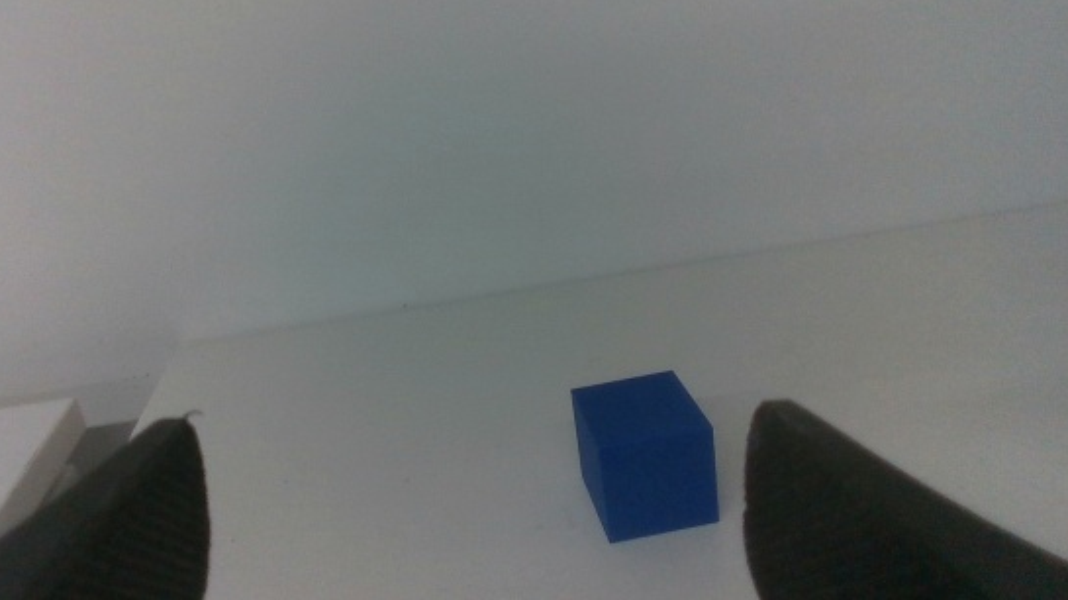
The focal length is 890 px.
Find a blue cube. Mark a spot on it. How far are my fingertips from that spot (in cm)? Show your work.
Where the fingertips would meet: at (475, 478), depth ≈ 11.9 cm
Blue cube: at (645, 430), depth ≈ 37.9 cm
Ahead = object depth - fingertip depth = 37.9 - 11.9 = 26.0 cm
Right of the fingertips ≈ 8.1 cm
Down from the fingertips ≈ 4.7 cm
Total distance = √(ahead² + right² + down²) = √(26.0² + 8.1² + 4.7²) = 27.6 cm
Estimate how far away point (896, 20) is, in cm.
58.9
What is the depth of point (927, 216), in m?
0.64
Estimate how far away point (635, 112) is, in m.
0.61
